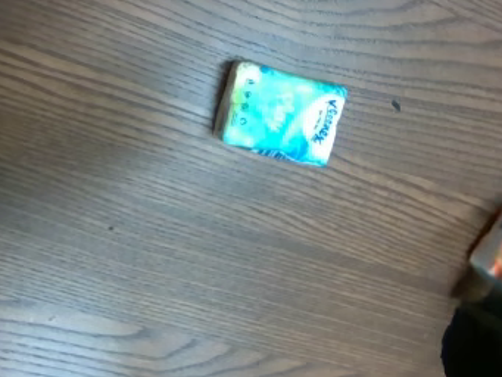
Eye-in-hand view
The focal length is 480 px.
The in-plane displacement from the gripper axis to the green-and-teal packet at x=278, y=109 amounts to 4.0 centimeters right and 3.2 centimeters down.
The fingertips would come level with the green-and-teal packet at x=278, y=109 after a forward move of 21.0 centimeters.
